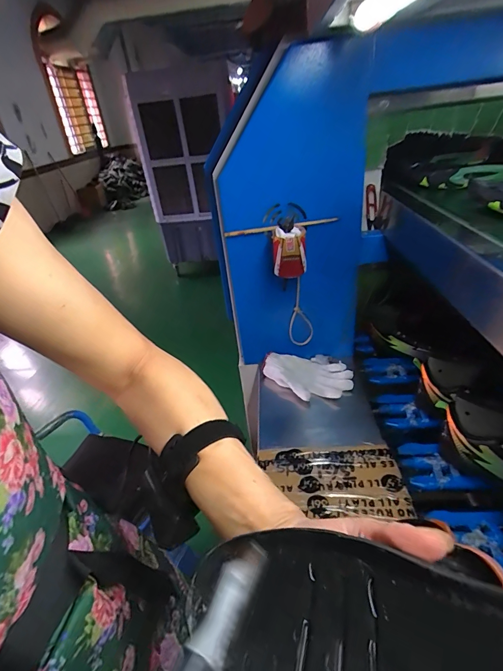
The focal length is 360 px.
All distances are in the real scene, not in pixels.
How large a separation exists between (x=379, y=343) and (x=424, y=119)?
0.514m

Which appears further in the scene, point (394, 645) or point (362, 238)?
point (362, 238)

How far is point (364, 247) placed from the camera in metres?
0.754

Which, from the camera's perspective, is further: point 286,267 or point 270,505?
point 286,267

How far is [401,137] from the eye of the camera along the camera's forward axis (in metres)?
0.671

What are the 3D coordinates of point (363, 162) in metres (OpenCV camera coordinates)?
(0.220, -0.341, 0.712)

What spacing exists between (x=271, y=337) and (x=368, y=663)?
738 mm

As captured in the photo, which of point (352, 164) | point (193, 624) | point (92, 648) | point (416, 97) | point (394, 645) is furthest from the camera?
point (352, 164)

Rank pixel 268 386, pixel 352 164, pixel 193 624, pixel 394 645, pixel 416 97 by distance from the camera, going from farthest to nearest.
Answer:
pixel 268 386 > pixel 352 164 > pixel 416 97 > pixel 193 624 > pixel 394 645

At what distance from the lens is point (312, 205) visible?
1.033 meters

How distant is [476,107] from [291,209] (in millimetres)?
359

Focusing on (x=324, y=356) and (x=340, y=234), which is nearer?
(x=340, y=234)

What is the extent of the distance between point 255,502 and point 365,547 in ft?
0.309

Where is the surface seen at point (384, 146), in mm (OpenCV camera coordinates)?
(247, -351, 672)

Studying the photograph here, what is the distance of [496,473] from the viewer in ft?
1.891

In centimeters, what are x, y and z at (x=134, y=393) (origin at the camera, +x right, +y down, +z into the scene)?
(-11.0, 5.4, 34.0)

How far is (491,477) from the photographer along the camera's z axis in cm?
58.3

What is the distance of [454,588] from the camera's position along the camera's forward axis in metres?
0.156

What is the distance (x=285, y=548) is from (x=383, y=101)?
2.294 ft

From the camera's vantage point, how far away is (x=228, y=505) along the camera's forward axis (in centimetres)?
26.8

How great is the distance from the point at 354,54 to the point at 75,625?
2.437ft

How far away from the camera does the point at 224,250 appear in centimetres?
81.0

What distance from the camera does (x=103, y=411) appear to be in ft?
3.298
